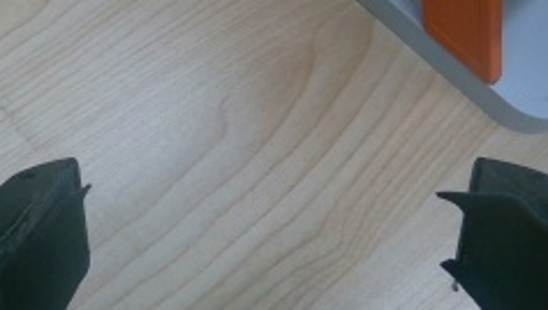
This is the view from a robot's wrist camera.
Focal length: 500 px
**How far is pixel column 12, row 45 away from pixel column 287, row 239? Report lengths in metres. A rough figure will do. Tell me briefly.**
About 0.14 metres, straight-line.

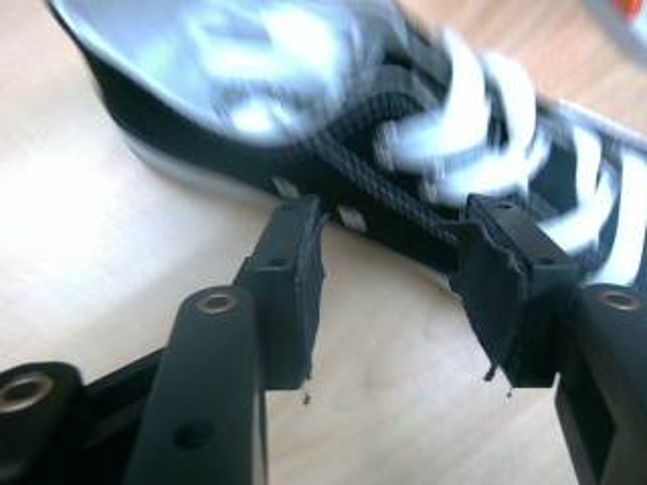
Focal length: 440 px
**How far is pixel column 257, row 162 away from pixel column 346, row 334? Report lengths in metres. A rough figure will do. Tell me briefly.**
About 0.07 metres, straight-line.

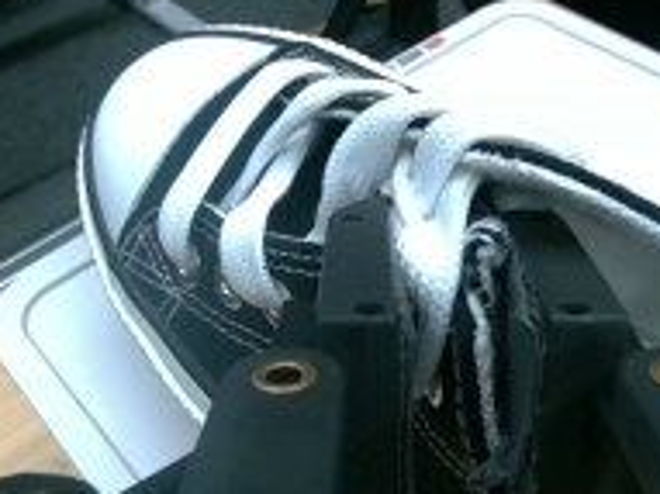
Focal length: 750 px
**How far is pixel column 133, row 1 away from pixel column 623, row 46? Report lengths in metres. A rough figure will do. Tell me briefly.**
About 1.84 metres, straight-line.

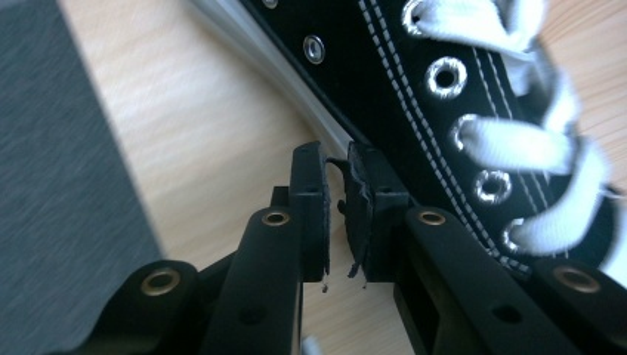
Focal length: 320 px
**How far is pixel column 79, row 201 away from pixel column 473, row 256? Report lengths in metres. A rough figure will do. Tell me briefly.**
About 0.84 metres, straight-line.

